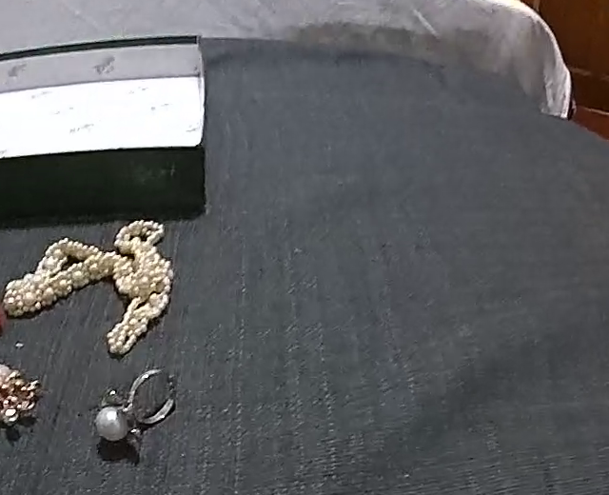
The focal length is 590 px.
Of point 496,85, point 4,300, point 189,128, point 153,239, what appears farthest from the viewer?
point 496,85

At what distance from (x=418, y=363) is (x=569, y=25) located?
2.337 metres

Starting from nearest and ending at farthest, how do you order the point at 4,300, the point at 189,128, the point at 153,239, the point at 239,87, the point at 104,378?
the point at 104,378, the point at 4,300, the point at 153,239, the point at 189,128, the point at 239,87

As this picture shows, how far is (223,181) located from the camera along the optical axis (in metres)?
0.315

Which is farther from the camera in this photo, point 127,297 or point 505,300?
point 505,300

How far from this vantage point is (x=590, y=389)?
0.714ft

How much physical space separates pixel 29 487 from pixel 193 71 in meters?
0.364

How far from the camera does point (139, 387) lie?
0.192m

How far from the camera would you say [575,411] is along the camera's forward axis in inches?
8.14

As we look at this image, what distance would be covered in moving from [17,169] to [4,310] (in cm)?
7.8

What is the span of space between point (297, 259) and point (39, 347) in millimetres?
118

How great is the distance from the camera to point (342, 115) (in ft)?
1.365

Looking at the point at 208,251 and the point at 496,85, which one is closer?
the point at 208,251

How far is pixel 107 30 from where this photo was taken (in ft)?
1.885

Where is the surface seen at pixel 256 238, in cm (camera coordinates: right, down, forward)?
(-2.2, -0.4, 27.3)

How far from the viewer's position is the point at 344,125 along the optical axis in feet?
1.313

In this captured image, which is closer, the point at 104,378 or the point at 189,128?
the point at 104,378

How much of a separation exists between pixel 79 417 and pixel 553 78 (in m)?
0.676

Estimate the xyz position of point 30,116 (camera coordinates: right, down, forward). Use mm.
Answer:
(-189, -102, 383)

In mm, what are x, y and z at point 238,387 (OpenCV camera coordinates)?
(-23, 49, 198)

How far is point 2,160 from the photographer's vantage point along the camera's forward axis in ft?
0.826

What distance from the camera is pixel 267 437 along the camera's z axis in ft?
0.596

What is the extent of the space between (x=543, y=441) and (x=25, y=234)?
24.7cm
